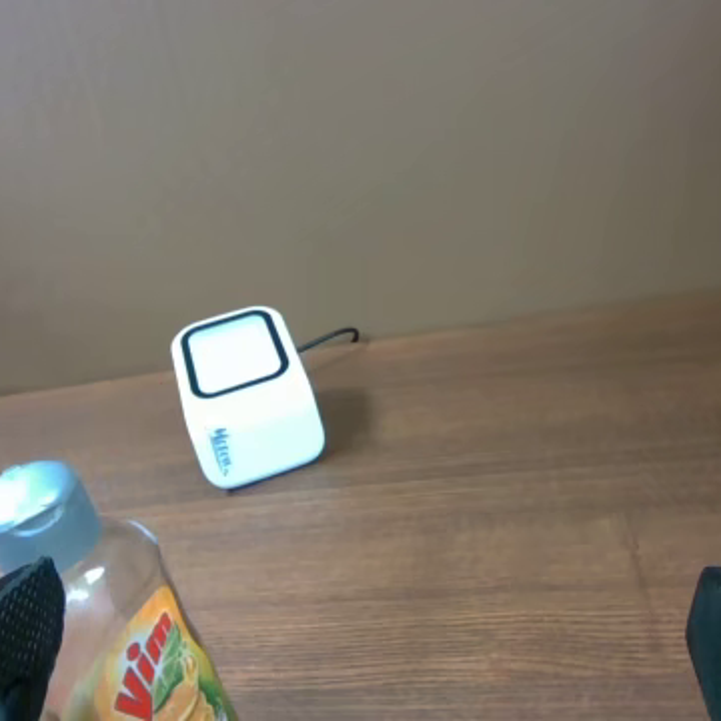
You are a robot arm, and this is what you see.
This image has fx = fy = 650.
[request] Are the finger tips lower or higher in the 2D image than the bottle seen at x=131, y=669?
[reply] In the 2D image, the finger tips appear higher than the bottle seen at x=131, y=669.
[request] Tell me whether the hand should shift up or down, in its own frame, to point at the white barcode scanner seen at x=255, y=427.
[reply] In the gripper frame, pointing straight at the white barcode scanner seen at x=255, y=427 requires the gripper to move down.
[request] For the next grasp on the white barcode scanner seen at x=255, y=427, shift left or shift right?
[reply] It's left for the white barcode scanner seen at x=255, y=427.
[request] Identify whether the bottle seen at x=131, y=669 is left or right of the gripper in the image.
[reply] Should be left.
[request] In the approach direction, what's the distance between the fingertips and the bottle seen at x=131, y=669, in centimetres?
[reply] 7.4 centimetres ahead.
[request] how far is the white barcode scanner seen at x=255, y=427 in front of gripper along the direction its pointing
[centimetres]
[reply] Approx. 31.6 centimetres.
